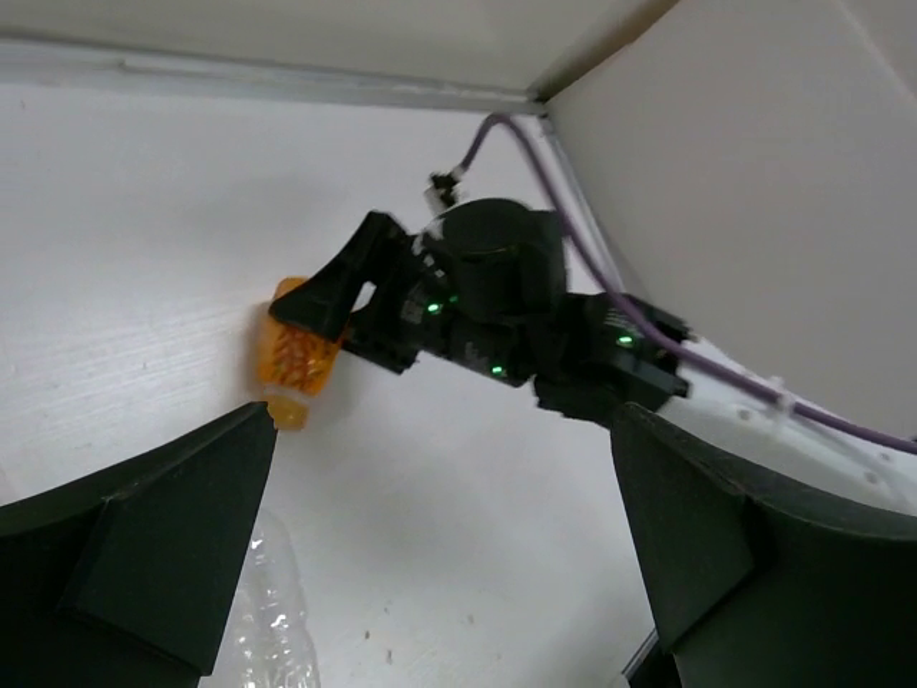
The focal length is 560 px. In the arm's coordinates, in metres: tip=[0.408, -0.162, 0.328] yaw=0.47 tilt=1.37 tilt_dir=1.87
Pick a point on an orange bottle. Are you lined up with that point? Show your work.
Orange bottle: at (294, 351)
Spot straight below the gripper: (164, 527)
Gap right in the picture: about 0.058 m
Gap up in the picture: about 0.129 m
Picture right, in the arm's axes = (cos(yaw), sin(yaw)) = (cos(0.47), sin(0.47)) = (0.892, 0.453)
Picture up, in the arm's axes = (-sin(yaw), cos(yaw)) = (-0.453, 0.892)
Move = gap right * picture right + gap up * picture up = 0.058 * (0.892, 0.453) + 0.129 * (-0.453, 0.892) = (-0.007, 0.141) m
Target = tip + move = (0.408, -0.162) + (-0.007, 0.141) = (0.401, -0.021) m
Distance to move = sqrt((-0.007)^2 + 0.141^2) = 0.141 m
Lined up (within 0.02 m)? 0.141 >= 0.02, so no
